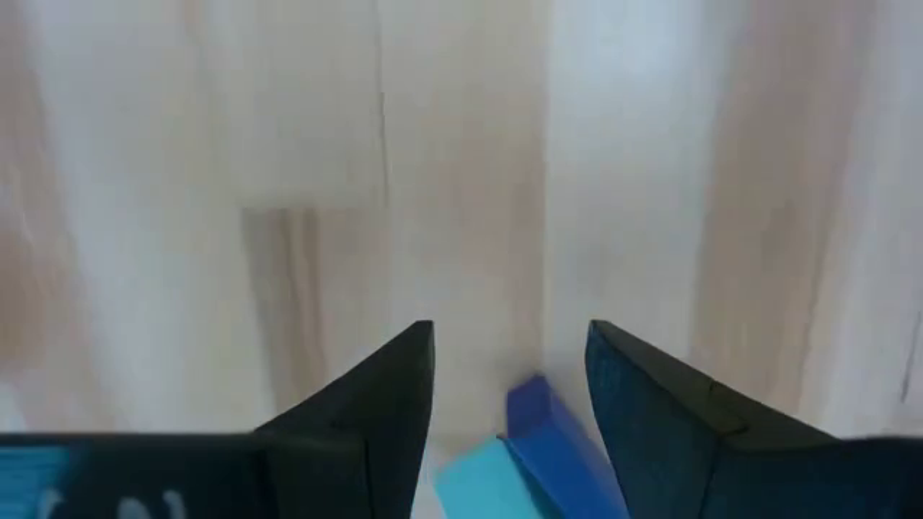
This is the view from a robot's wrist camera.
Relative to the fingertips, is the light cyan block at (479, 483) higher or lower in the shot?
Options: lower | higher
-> lower
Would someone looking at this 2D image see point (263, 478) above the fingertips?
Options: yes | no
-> no
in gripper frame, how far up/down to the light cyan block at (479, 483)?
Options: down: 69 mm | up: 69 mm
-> down: 69 mm
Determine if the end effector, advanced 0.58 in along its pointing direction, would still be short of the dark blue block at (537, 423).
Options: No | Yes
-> Yes
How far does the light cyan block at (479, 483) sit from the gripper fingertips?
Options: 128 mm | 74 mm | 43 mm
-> 74 mm
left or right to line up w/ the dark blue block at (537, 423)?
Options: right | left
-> right
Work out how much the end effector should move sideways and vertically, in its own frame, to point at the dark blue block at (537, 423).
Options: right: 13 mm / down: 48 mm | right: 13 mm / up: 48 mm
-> right: 13 mm / down: 48 mm
